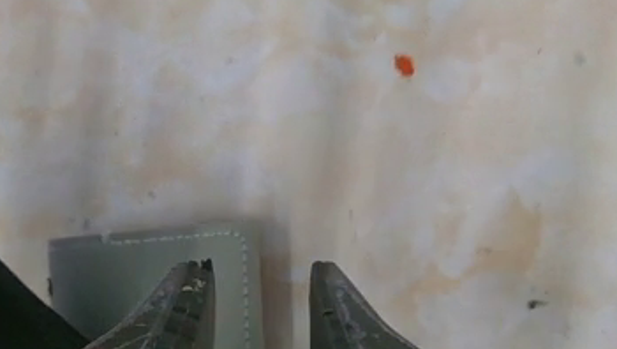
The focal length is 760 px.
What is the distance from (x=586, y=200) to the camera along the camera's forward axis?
18.6 centimetres

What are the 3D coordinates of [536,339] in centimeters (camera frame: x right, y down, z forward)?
(5.5, 4.0, 18.7)

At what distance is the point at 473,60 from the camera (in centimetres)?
20.2

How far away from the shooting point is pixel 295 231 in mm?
219

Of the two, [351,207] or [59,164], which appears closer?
[351,207]

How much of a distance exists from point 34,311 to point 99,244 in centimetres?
3.7

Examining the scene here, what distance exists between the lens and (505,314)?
0.628ft

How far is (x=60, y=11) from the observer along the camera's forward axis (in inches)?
10.63

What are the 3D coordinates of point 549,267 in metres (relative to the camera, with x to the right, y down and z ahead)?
(0.058, 0.023, 0.188)

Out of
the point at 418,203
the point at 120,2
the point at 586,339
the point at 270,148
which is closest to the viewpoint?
the point at 586,339

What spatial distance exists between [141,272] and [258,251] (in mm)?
35

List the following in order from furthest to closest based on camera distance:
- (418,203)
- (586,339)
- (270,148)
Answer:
(270,148) > (418,203) > (586,339)

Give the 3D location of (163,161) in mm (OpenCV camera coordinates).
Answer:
(-47, -4, 243)

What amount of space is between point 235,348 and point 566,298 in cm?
8.6

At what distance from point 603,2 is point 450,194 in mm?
60

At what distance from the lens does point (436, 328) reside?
0.199m

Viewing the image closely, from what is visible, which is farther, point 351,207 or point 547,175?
point 351,207

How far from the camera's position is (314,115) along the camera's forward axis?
0.221 m

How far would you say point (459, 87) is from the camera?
0.203m

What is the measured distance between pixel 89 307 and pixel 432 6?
134 mm

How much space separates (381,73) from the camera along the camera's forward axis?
213 mm

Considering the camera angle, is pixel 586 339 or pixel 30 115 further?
pixel 30 115
